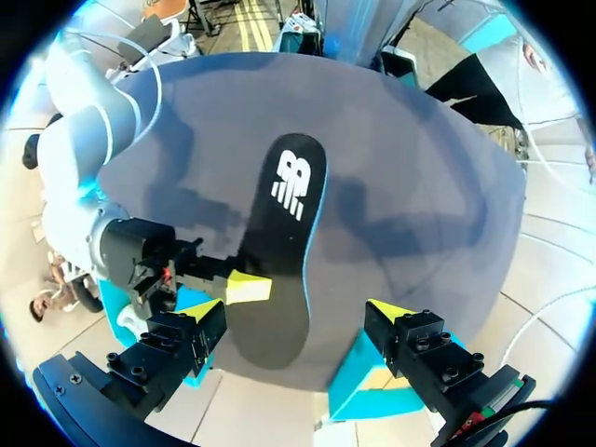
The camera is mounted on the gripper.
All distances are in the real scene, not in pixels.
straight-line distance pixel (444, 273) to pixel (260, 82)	26.6 inches
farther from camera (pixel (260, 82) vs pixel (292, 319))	Pixel (260, 82)
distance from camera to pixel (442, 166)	14.6 inches
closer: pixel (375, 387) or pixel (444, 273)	Pixel (444, 273)
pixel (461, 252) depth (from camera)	15.9 inches
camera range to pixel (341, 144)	15.1 inches
